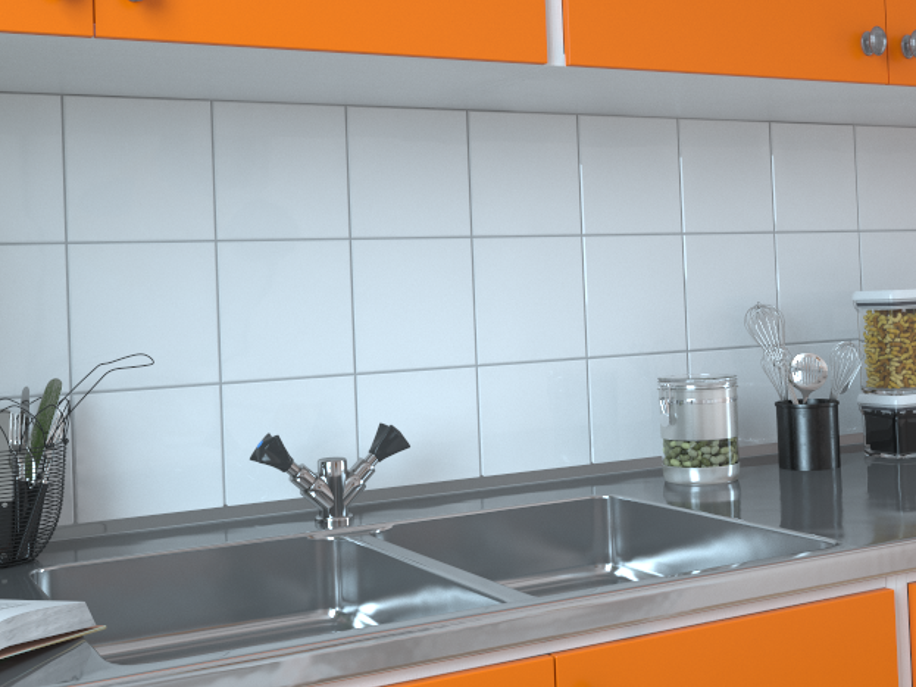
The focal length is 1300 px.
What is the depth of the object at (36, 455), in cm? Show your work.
Opposite edges: (51, 379), (28, 533)
Actual size ≈ 17.9 cm
Size in pixels = √((51 - 28)² + (533 - 379)²) = 156 px
Distance from the camera = focal length · actual size / size in pixels = 1300 · 17.9 / 156 = 149.2 cm
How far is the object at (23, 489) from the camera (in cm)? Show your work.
Opposite edges: (21, 402), (27, 550)
Actual size ≈ 16.9 cm
Size in pixels = √((27 - 21)² + (550 - 402)²) = 148 px
Distance from the camera = focal length · actual size / size in pixels = 1300 · 16.9 / 148 = 148.4 cm
